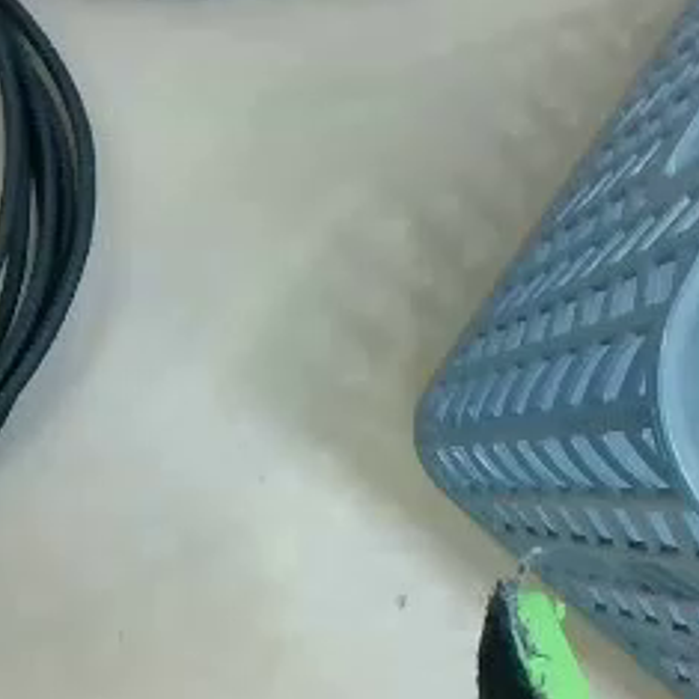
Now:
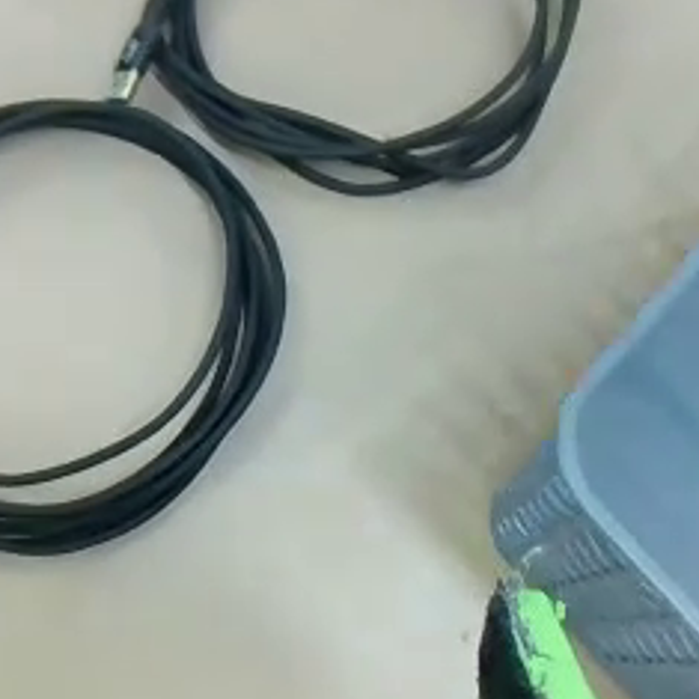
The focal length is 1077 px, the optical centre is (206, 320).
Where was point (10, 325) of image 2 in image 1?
out of view
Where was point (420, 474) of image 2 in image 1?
[314, 387]
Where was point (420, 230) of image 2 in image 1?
[271, 37]
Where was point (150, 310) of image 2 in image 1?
out of view
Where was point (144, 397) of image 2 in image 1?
out of view
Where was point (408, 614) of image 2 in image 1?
[323, 586]
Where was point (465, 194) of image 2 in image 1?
out of view
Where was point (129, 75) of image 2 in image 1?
out of view
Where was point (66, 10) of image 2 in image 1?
out of view
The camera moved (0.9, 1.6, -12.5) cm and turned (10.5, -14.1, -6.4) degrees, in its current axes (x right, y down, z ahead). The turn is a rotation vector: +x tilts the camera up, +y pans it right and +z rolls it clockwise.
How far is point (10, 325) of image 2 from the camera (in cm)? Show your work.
Match in image 1: out of view, so can't triangulate
Estimated depth ≈ 38.6 cm
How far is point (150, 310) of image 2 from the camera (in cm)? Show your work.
Match in image 1: out of view, so can't triangulate
Estimated depth ≈ 38.7 cm
